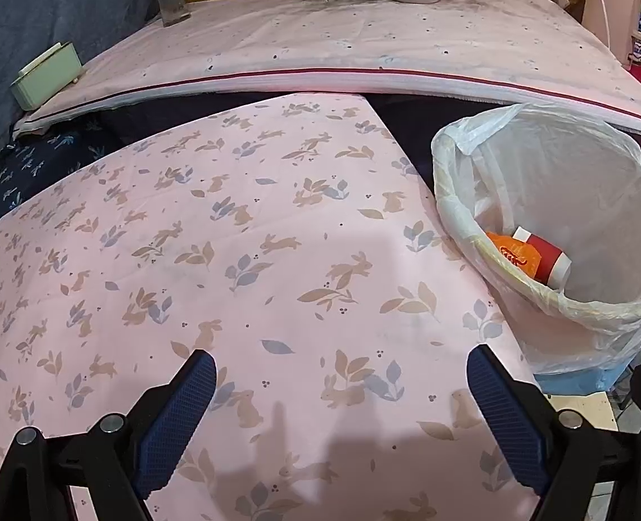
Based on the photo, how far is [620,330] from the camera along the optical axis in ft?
0.50

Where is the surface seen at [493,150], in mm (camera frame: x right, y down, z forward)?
(180, -115, 316)

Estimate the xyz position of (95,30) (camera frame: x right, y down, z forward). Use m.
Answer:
(-0.748, -0.734, 0.756)

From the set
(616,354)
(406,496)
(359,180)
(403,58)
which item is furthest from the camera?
(403,58)

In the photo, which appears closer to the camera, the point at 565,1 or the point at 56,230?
the point at 56,230

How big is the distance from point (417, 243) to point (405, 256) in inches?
0.54

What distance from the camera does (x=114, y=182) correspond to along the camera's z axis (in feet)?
1.15

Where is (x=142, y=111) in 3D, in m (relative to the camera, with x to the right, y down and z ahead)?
(-0.404, -0.330, 0.651)

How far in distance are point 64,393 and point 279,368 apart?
17.9cm

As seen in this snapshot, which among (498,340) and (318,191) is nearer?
(498,340)

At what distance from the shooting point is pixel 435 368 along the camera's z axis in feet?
0.58

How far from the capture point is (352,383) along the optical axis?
182 mm

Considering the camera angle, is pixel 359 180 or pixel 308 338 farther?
pixel 359 180

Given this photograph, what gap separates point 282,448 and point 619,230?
39.2cm

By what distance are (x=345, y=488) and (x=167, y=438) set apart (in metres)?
0.12

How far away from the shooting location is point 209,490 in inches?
6.06

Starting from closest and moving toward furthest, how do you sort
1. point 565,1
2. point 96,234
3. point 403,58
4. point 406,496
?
point 406,496
point 96,234
point 403,58
point 565,1

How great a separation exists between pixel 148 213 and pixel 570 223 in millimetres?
479

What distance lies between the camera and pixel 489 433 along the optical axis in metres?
0.15

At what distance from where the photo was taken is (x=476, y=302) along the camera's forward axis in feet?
0.64

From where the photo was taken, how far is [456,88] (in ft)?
1.09

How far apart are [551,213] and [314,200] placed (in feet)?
1.01

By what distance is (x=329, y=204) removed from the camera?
267 mm
